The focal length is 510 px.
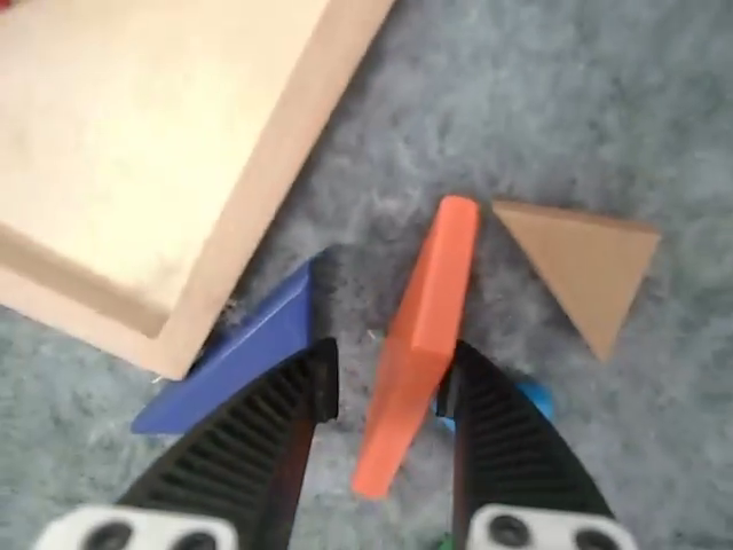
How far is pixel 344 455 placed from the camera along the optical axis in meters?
0.149

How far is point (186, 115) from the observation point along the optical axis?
107mm

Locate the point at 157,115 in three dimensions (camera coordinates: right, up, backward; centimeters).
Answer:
(-4.5, 3.3, -10.7)

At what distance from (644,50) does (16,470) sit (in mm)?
197

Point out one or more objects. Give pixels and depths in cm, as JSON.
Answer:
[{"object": "brown triangle", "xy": [584, 264], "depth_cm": 11.2}]

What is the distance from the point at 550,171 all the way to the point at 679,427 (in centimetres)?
8.4

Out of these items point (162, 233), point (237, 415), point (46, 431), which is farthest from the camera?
point (46, 431)

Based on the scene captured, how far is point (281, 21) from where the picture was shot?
0.099 metres

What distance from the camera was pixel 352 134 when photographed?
0.360ft

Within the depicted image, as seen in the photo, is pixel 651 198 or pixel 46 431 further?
pixel 46 431

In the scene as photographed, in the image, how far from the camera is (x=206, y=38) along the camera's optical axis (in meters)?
0.101

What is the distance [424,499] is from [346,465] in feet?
0.086

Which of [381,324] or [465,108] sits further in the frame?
[381,324]

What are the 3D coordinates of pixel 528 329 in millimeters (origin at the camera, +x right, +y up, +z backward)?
(38, -13, -129)

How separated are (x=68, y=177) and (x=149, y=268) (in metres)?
0.026

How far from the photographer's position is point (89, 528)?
71 mm

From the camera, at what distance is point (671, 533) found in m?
0.160

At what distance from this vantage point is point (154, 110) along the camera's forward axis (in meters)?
0.107
